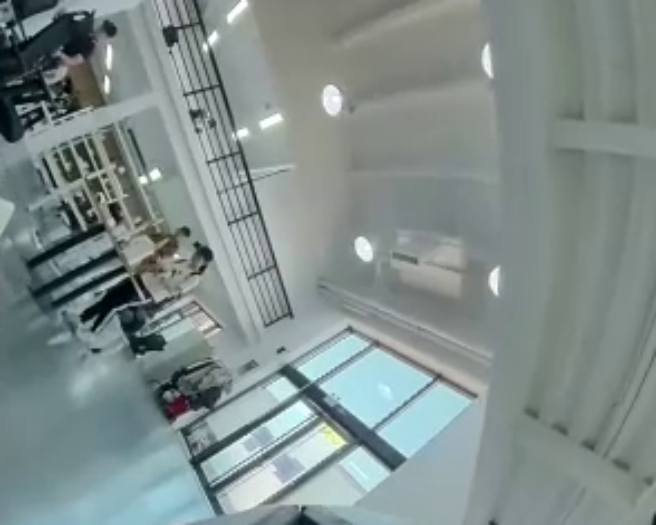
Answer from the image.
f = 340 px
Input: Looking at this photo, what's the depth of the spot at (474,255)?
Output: 593.2 centimetres.
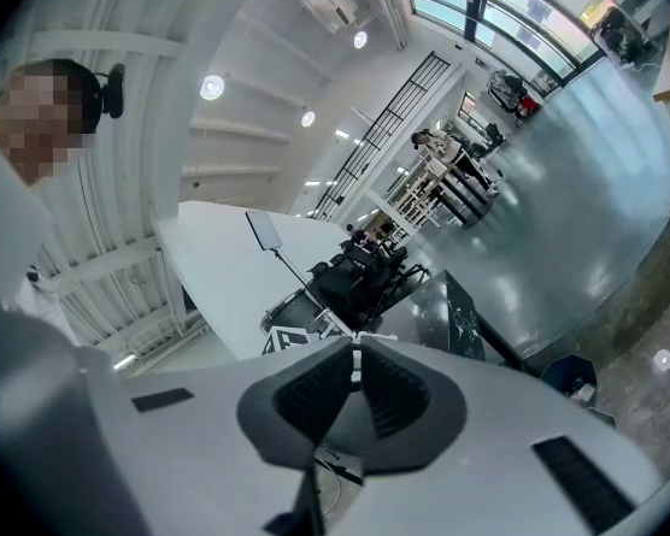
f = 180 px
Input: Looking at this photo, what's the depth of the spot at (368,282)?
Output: 218.6 centimetres.
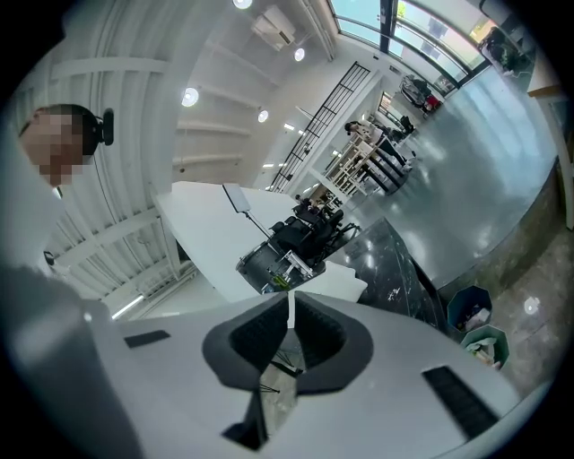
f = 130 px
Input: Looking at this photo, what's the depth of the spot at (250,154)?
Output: 697.8 centimetres.
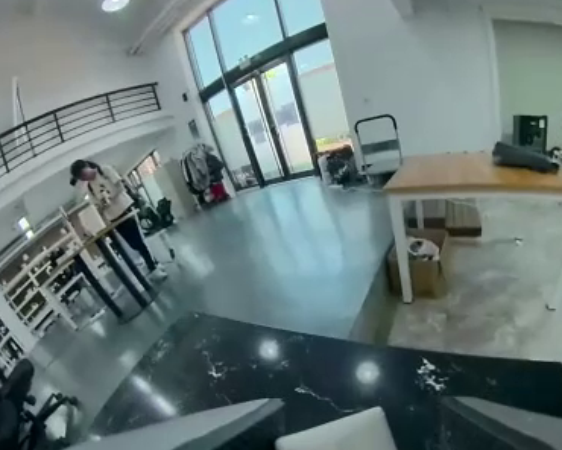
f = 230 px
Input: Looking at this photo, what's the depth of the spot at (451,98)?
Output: 275.0 centimetres.
